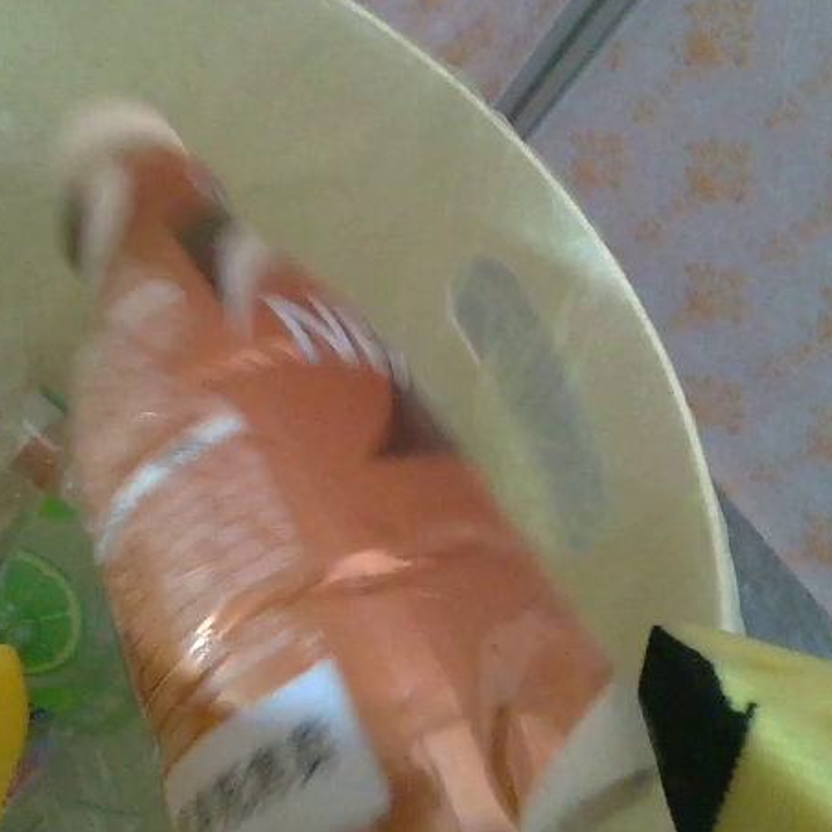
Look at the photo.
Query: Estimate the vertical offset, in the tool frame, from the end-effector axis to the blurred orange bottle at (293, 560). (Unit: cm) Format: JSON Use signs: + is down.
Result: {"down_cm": -0.4}
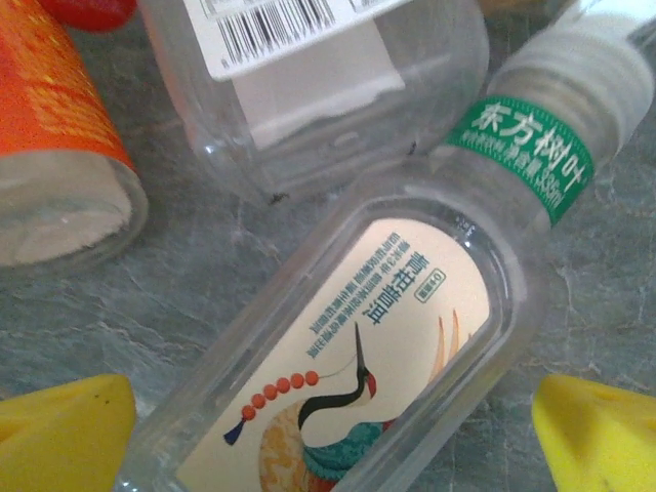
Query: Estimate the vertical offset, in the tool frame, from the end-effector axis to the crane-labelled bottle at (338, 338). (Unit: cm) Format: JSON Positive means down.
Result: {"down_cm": -1.7}
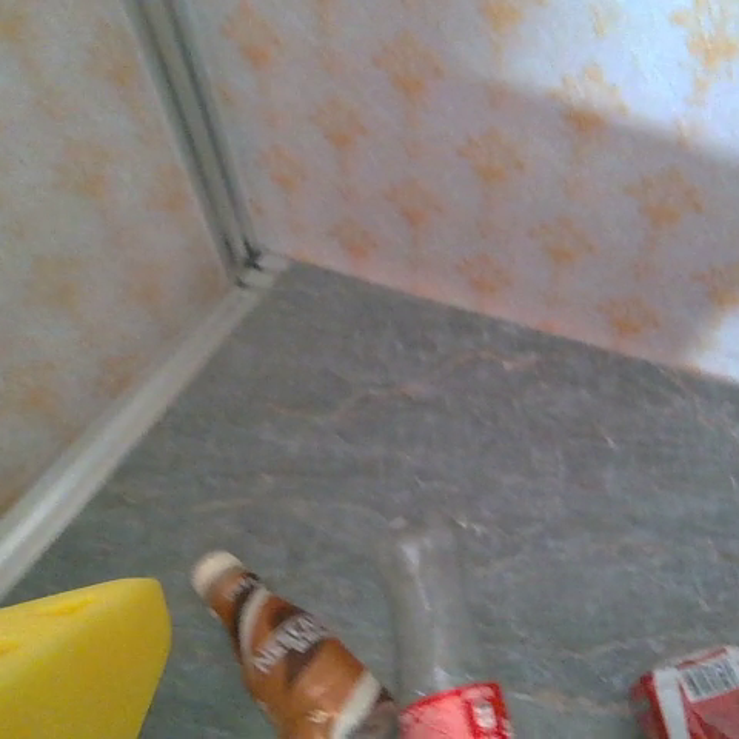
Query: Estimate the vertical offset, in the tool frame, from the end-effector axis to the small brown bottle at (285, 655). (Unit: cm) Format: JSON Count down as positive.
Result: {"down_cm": 22.7}
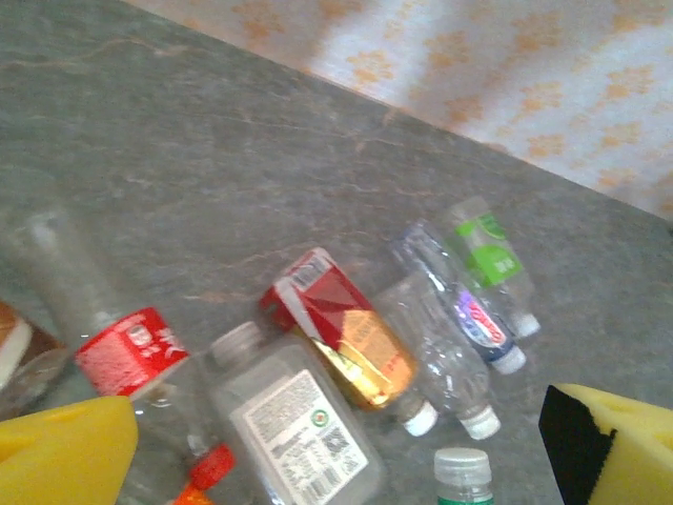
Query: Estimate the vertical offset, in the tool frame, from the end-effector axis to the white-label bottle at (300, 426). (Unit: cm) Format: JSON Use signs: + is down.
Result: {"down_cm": 17.5}
